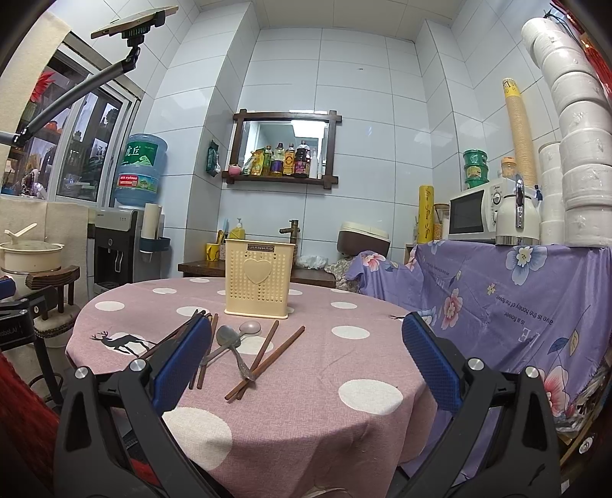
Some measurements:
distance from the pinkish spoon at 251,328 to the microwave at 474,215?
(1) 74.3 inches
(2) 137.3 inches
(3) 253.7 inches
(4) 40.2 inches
(4)
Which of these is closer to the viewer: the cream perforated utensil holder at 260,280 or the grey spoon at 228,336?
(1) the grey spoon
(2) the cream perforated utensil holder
(1)
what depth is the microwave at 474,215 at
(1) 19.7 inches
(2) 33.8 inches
(2)
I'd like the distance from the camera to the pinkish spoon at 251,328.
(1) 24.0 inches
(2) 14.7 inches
(2)
